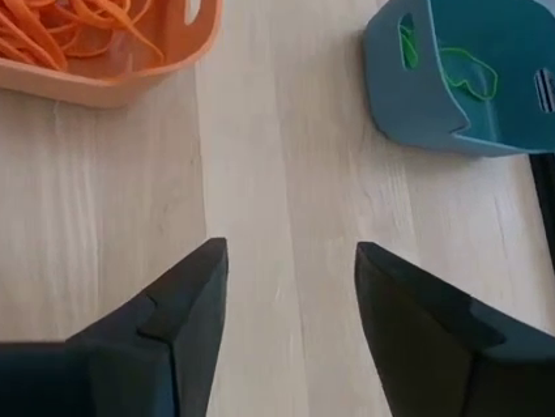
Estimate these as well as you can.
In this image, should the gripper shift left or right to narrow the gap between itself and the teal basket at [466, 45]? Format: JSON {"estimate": "right"}
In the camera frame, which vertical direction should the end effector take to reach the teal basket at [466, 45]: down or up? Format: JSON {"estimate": "up"}
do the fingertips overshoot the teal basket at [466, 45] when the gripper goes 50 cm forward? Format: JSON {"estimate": true}
